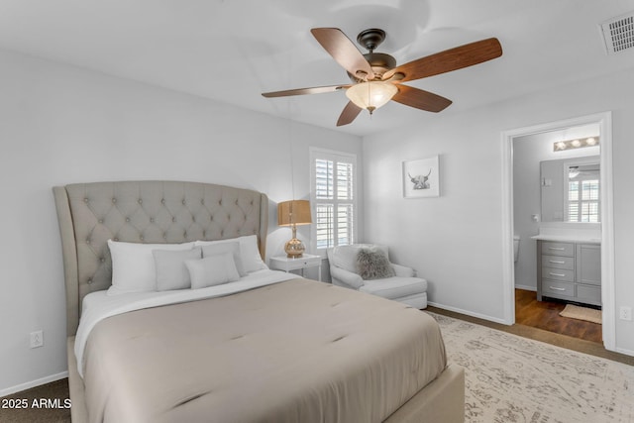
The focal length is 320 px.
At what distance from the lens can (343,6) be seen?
1.81 metres

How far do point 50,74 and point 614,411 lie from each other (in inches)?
180

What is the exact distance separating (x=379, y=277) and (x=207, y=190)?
229cm

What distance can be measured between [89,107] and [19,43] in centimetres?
55

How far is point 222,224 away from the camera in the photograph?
128 inches

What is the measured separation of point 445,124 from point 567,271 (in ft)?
8.22

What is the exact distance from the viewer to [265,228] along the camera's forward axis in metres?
3.59

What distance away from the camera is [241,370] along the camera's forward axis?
1203 mm

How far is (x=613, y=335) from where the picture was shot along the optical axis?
2.79 metres

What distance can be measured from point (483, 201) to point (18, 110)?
170 inches

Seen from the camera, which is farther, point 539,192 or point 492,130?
point 539,192

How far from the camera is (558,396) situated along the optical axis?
214 centimetres

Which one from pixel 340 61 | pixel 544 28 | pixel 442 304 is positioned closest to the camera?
pixel 340 61

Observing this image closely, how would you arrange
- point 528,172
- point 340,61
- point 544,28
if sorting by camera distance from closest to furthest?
point 340,61, point 544,28, point 528,172

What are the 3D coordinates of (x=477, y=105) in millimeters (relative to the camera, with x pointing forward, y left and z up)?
(3596, -1827, 1203)

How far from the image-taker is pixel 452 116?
12.8 ft

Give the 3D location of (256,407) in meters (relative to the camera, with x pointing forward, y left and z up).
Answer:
(1.02, 0.20, -0.63)

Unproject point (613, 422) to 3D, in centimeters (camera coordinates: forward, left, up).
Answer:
(189, -177, -126)

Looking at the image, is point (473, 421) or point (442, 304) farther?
point (442, 304)

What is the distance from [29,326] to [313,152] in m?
3.26

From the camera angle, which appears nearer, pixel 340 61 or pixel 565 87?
pixel 340 61

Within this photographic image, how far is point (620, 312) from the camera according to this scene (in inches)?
109

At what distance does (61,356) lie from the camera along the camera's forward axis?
8.06 feet
